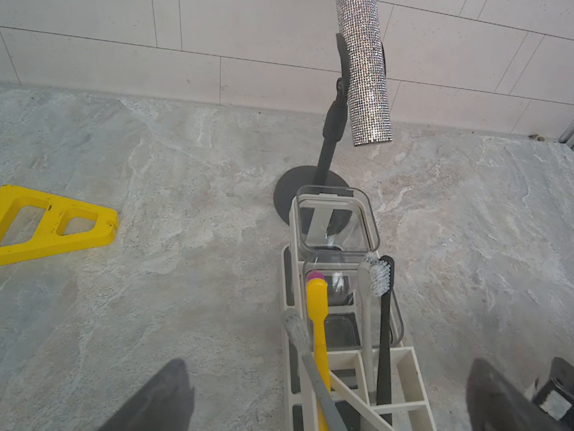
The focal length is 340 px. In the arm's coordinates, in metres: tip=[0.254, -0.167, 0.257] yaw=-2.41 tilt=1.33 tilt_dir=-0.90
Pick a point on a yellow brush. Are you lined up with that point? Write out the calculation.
Yellow brush: pixel (317, 321)
Where the gripper would land if lowered vertically: below the image
Error right in the image ≈ 0.024 m
Error up in the image ≈ 0.082 m
Image right, in the arm's axes = (cos(yaw), sin(yaw)) = (cos(-2.41), sin(-2.41)) = (-0.744, -0.668)
Image up, in the arm's axes = (-sin(yaw), cos(yaw)) = (0.668, -0.744)
Move = error right · image right + error up · image up = 0.024 · (-0.744, -0.668) + 0.082 · (0.668, -0.744) = (0.037, -0.077) m
New position = tip + move = (0.254, -0.167) + (0.037, -0.077) = (0.291, -0.244) m
Length of the move = √(0.037² + (-0.077)²) = 0.085 m
Lined up (within 0.02 m)? 0.085 ≥ 0.02, so no
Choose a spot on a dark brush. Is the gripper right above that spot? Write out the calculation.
Dark brush: pixel (382, 357)
Where the gripper would land if lowered vertically: below the image
Error right in the image ≈ 0.068 m
Error up in the image ≈ 0.061 m
Image right, in the arm's axes = (cos(yaw), sin(yaw)) = (cos(-2.41), sin(-2.41)) = (-0.744, -0.668)
Image up, in the arm's axes = (-sin(yaw), cos(yaw)) = (0.668, -0.744)
Move = error right · image right + error up · image up = 0.068 · (-0.744, -0.668) + 0.061 · (0.668, -0.744) = (-0.010, -0.091) m
New position = tip + move = (0.254, -0.167) + (-0.010, -0.091) = (0.244, -0.258) m
Length of the move = √((-0.010)² + (-0.091)²) = 0.092 m
Lined up (within 0.02 m)? 0.092 ≥ 0.02, so no
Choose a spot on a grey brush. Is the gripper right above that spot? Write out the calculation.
Grey brush: pixel (319, 388)
Where the gripper would land if lowered vertically: below the image
Error right in the image ≈ 0.025 m
Error up in the image ≈ 0.040 m
Image right, in the arm's axes = (cos(yaw), sin(yaw)) = (cos(-2.41), sin(-2.41)) = (-0.744, -0.668)
Image up, in the arm's axes = (-sin(yaw), cos(yaw)) = (0.668, -0.744)
Move = error right · image right + error up · image up = 0.025 · (-0.744, -0.668) + 0.040 · (0.668, -0.744) = (0.008, -0.046) m
New position = tip + move = (0.254, -0.167) + (0.008, -0.046) = (0.262, -0.213) m
Length of the move = √(0.008² + (-0.046)²) = 0.047 m
Lined up (within 0.02 m)? 0.047 ≥ 0.02, so no
